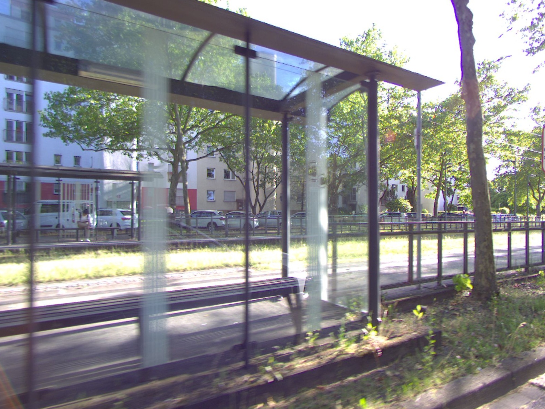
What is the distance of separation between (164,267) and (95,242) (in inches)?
169

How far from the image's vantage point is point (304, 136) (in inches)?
110

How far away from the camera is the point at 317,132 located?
298cm

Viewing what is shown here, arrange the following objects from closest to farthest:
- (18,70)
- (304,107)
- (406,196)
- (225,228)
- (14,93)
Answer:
1. (14,93)
2. (18,70)
3. (304,107)
4. (225,228)
5. (406,196)

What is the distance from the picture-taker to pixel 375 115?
126 inches

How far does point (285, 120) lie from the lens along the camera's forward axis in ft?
14.0

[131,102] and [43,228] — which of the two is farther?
[43,228]

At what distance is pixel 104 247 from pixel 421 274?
356 inches

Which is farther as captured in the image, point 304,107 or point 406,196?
point 406,196

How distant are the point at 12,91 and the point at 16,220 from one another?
63 cm

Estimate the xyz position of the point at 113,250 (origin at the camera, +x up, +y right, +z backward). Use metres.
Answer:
(-1.35, -4.89, -10.09)

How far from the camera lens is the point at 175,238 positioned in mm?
12510

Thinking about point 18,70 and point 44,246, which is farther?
point 44,246

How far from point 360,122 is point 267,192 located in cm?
4080

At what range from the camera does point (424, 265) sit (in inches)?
271

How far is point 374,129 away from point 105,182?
3274 cm

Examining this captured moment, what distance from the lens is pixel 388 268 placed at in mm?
6450

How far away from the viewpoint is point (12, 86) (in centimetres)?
161

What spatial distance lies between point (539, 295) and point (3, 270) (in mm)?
9649

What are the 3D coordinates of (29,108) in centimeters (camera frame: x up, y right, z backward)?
(49, -130, -173)

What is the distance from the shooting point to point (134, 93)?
2101 mm

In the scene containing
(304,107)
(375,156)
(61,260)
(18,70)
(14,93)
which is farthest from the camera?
(61,260)

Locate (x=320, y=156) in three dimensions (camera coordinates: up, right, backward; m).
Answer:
(0.43, 0.45, -3.19)
